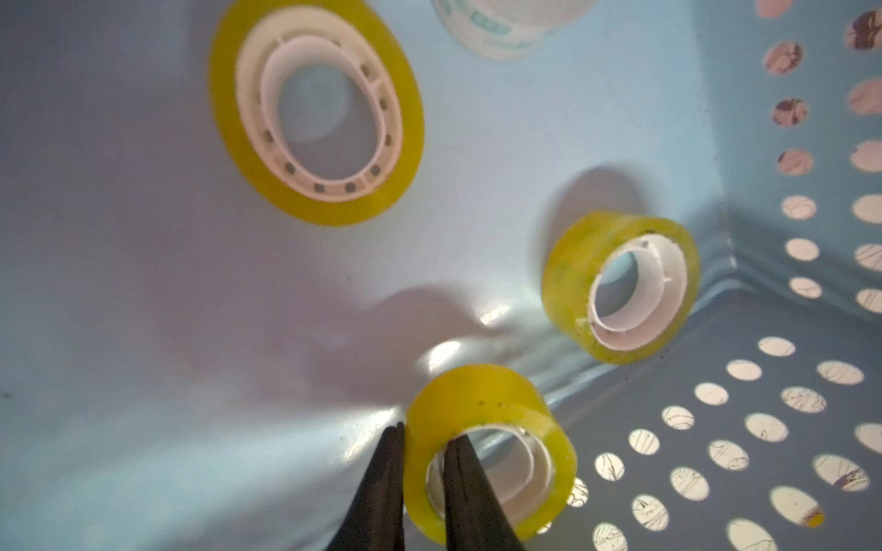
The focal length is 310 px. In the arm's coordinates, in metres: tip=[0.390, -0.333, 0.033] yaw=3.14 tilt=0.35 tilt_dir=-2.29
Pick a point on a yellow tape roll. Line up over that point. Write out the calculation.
Yellow tape roll: pixel (487, 396)
Going straight down, the gripper lands at: (426, 445)
Gap right in the image ≈ 0.014 m
Gap up in the image ≈ 0.021 m
Image right, in the arm's axes = (cos(yaw), sin(yaw)) = (cos(3.14), sin(3.14)) = (-1.000, 0.002)
Image up, in the arm's axes = (-sin(yaw), cos(yaw)) = (-0.002, -1.000)
Move = gap right × image right + gap up × image up = 0.014 × (-1.000, 0.002) + 0.021 × (-0.002, -1.000) = (-0.014, -0.021) m
Target = tip + move = (0.390, -0.333) + (-0.014, -0.021) = (0.376, -0.354) m
Distance to move = √((-0.014)² + (-0.021)²) = 0.025 m
Already lined up (within 0.02 m)? 0.025 ≥ 0.02, so no
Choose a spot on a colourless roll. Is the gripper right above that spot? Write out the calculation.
Colourless roll: pixel (501, 28)
Going straight down, the gripper lands at: (426, 445)
Gap right in the image ≈ 0.019 m
Gap up in the image ≈ 0.107 m
Image right, in the arm's axes = (cos(yaw), sin(yaw)) = (cos(3.14), sin(3.14)) = (-1.000, 0.002)
Image up, in the arm's axes = (-sin(yaw), cos(yaw)) = (-0.002, -1.000)
Move = gap right × image right + gap up × image up = 0.019 × (-1.000, 0.002) + 0.107 × (-0.002, -1.000) = (-0.019, -0.107) m
Target = tip + move = (0.390, -0.333) + (-0.019, -0.107) = (0.371, -0.440) m
Distance to move = √((-0.019)² + (-0.107)²) = 0.109 m
Lined up (within 0.02 m)? 0.109 ≥ 0.02, so no
